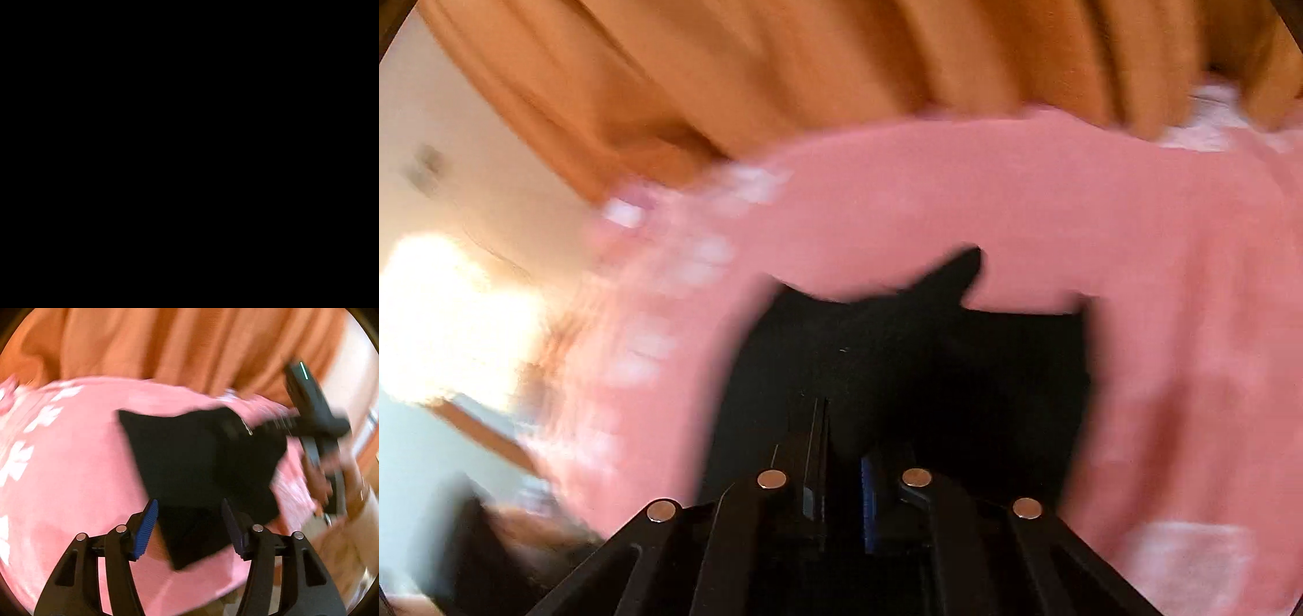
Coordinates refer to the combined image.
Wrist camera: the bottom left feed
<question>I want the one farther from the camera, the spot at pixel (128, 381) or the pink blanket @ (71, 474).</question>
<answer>The farther one is the spot at pixel (128, 381).</answer>
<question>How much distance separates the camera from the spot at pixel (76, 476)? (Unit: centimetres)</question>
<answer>Roughly 16.3 centimetres.</answer>
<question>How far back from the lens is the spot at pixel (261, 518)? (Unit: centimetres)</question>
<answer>The depth is 20.1 centimetres.</answer>
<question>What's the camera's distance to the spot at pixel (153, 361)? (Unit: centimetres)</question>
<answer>About 41.1 centimetres.</answer>
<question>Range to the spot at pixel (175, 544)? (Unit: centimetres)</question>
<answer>15.0 centimetres, roughly.</answer>
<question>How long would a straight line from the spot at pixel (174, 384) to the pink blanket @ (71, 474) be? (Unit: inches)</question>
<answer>Around 17.2 inches.</answer>
